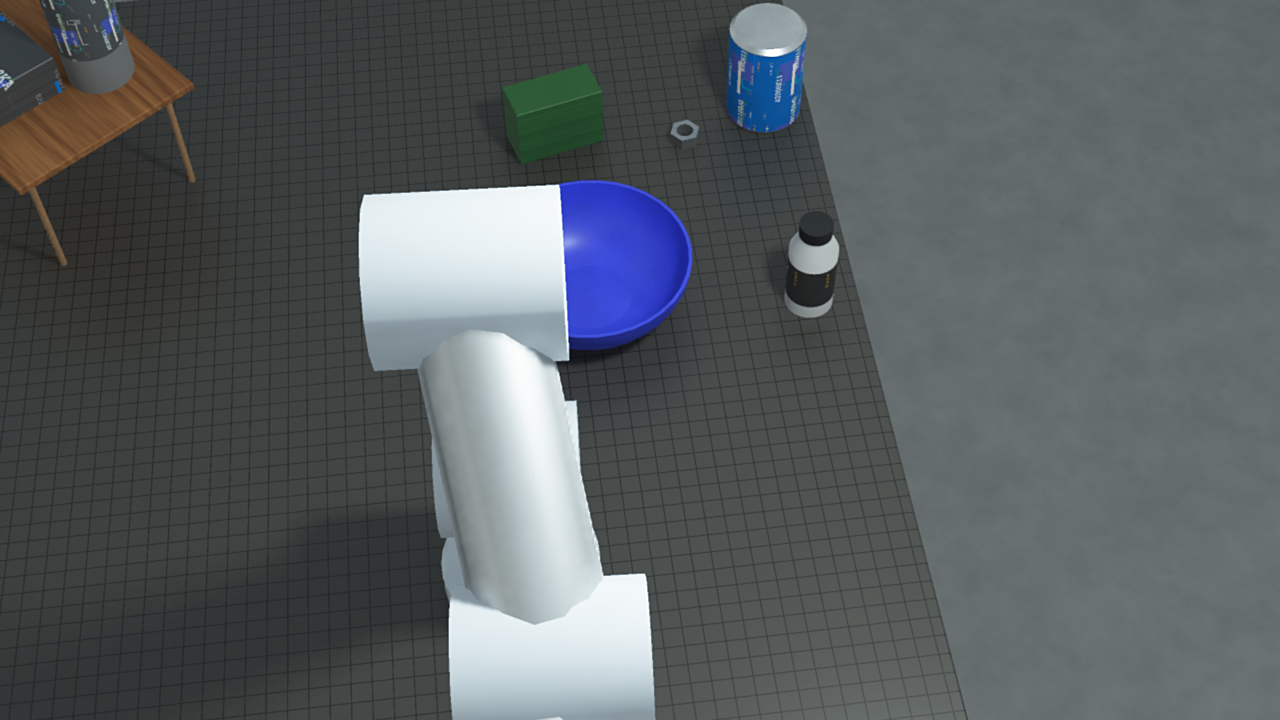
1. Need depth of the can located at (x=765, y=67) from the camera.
I'd estimate 1.62 m.
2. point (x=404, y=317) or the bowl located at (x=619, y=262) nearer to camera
point (x=404, y=317)
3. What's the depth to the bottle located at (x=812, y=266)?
Roughly 1.49 m.
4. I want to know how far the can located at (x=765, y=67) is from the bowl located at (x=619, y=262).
Close to 0.24 m.
